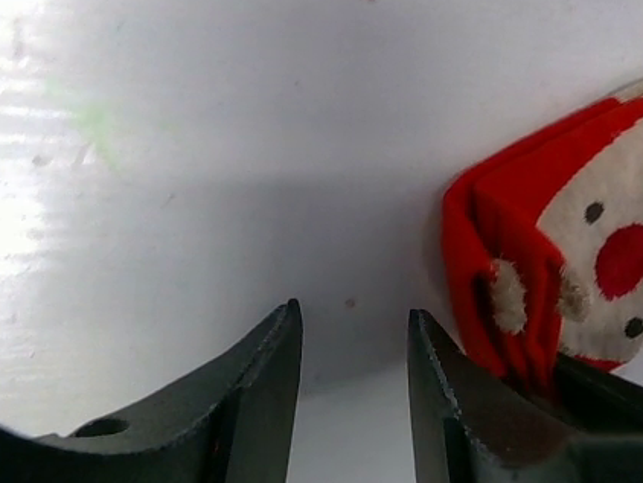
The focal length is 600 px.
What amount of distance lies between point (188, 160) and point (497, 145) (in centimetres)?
7.7

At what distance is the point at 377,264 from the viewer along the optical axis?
155mm

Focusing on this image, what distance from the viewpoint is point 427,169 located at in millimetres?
150

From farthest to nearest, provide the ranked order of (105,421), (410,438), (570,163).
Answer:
1. (410,438)
2. (570,163)
3. (105,421)

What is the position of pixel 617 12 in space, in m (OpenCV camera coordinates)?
(0.077, -0.059, 0.148)

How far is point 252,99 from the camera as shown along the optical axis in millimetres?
134

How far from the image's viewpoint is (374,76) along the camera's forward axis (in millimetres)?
139

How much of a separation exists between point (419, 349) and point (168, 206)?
6.5 cm

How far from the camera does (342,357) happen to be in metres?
0.162

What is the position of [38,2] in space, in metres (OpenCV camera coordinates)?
(-0.053, -0.046, 0.119)

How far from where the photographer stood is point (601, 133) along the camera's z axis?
0.151m

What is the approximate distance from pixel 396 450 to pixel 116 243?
0.333 feet

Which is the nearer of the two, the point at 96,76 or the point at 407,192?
the point at 96,76

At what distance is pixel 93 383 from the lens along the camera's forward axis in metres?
0.148

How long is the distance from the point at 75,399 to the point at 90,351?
14 millimetres

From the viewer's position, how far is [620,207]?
6.19 inches

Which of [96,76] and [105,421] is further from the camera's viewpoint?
[96,76]

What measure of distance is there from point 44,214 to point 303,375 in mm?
74

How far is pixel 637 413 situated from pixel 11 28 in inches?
5.92

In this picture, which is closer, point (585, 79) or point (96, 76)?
point (96, 76)

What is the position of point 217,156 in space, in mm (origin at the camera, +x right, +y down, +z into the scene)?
(-23, -19, 136)

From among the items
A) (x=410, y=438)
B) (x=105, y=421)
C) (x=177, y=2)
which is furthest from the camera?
(x=410, y=438)

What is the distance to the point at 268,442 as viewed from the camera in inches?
4.30
